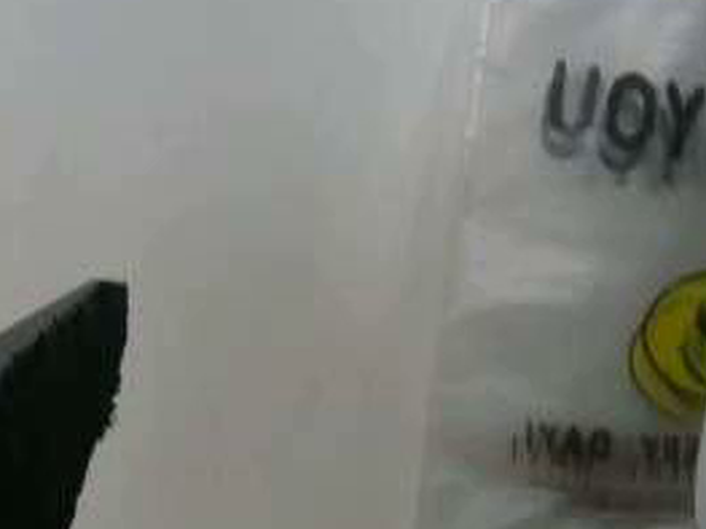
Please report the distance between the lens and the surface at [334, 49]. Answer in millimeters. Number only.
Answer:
495
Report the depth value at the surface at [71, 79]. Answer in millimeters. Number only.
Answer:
503
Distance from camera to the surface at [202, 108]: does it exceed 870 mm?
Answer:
no
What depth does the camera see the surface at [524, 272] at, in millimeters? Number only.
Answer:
463
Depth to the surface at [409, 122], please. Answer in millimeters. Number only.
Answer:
502
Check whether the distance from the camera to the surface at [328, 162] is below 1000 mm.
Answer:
yes
